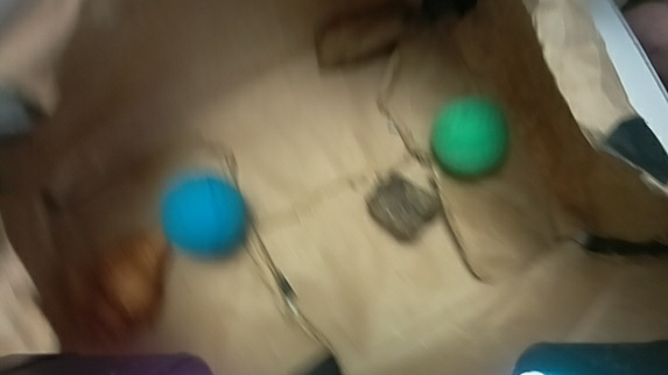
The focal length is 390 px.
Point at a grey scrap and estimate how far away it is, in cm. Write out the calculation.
Position in the image: (400, 206)
Edge pixels: (378, 184), (425, 224)
Size in pixels = √((425 - 378)² + (224 - 184)²) = 62 px
Physical size ≈ 3.3 cm
Distance = focal length × physical size / size in pixels = 390 × 3.3 / 62 = 20.8 cm
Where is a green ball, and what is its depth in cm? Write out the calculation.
Position in the image: (470, 128)
Edge pixels: (469, 98), (469, 177)
Size in pixels = 177 - 98 = 79 px
Physical size ≈ 4.5 cm
Distance = focal length × physical size / size in pixels = 390 × 4.5 / 79 = 22.2 cm
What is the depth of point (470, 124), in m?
0.209
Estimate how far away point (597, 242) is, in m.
0.187
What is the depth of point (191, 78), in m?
0.200
